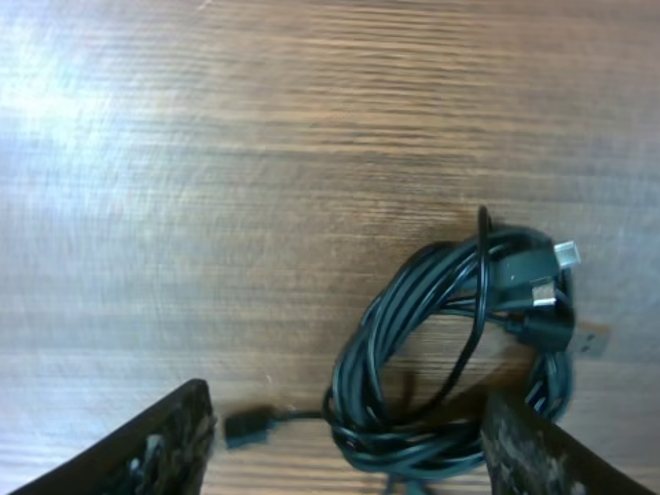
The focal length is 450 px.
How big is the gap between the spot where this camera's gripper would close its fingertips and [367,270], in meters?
0.084

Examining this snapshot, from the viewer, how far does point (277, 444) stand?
0.185m

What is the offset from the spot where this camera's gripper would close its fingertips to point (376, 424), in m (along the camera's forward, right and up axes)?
(0.070, 0.013, -0.032)

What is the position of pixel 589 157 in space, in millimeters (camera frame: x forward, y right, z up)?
(167, 101, 35)

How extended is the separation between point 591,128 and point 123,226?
0.183 meters

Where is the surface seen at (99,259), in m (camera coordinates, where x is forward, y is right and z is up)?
(0.175, -0.088, -0.005)

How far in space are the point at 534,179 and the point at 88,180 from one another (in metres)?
0.169

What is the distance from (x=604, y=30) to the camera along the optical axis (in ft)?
0.526

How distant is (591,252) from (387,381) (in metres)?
0.097

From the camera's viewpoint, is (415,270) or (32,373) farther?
(32,373)

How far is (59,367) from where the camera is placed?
0.595 ft

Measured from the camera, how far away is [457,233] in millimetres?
172

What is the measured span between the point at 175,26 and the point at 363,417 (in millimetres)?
157

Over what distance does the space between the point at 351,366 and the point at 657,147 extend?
5.74 inches

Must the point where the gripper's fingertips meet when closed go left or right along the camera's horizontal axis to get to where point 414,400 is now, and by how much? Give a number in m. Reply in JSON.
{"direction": "right", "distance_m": 0.031}

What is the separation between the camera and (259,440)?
181mm

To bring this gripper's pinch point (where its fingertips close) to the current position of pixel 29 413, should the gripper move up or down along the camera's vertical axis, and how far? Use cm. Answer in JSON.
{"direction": "down", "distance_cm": 3.3}

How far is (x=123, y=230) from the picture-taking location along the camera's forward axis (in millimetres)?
173

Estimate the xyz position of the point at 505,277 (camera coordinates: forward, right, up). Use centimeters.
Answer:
(15.1, 6.1, -1.0)

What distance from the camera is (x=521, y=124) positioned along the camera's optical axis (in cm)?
16.5

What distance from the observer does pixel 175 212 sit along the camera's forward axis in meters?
0.172

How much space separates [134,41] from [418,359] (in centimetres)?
16.1

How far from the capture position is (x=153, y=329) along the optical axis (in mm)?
179
